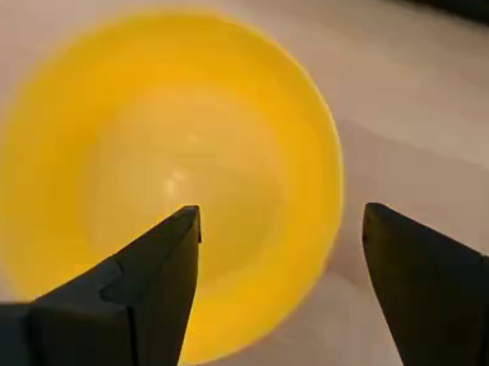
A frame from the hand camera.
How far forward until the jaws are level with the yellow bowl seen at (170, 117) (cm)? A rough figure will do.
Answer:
7
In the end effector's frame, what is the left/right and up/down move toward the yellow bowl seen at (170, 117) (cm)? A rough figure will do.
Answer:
4 left, then 1 up
